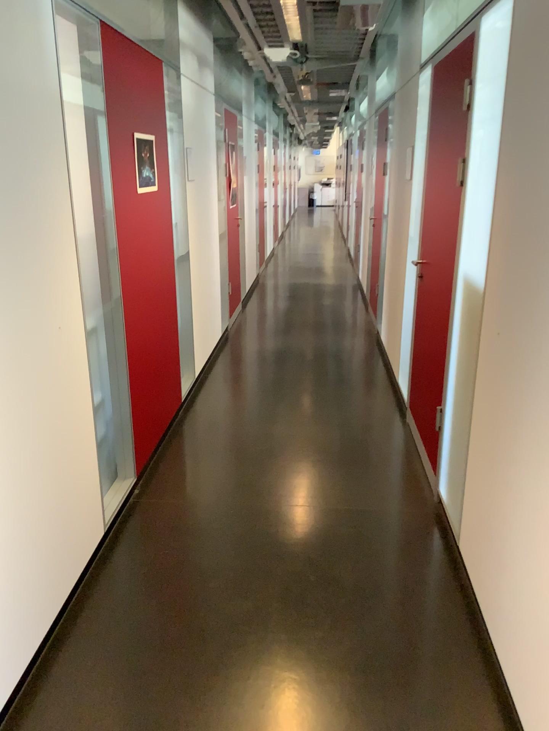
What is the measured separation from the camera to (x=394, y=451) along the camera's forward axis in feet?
11.5

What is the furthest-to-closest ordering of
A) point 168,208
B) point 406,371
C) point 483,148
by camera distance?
point 406,371 > point 168,208 > point 483,148

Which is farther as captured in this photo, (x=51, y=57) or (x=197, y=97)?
(x=197, y=97)

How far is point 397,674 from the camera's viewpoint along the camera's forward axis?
1970 millimetres

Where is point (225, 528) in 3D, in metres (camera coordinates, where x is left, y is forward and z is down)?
(0.22, 2.76, 0.78)

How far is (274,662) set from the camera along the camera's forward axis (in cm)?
201

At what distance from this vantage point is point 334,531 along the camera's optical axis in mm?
2740

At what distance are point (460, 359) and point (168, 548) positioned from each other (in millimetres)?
1483

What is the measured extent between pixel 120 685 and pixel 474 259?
1961 millimetres

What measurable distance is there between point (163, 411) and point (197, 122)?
7.19 ft

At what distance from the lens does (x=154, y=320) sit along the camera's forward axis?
3367mm

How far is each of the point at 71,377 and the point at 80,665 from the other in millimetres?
970

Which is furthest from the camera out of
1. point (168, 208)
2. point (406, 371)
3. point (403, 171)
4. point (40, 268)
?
point (403, 171)

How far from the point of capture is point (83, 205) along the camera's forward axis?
236cm

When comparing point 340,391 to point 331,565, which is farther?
point 340,391

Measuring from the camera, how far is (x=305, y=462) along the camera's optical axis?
3.37 metres

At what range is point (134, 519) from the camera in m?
2.82

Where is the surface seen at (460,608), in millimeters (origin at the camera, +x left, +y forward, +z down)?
(-700, 2273, 940)

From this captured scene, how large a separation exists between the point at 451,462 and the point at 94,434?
1548 millimetres

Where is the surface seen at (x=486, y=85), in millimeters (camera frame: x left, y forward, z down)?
(-790, 2256, -1011)

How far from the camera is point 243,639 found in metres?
2.10

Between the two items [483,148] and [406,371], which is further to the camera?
[406,371]

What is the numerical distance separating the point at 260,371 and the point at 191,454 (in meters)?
1.48
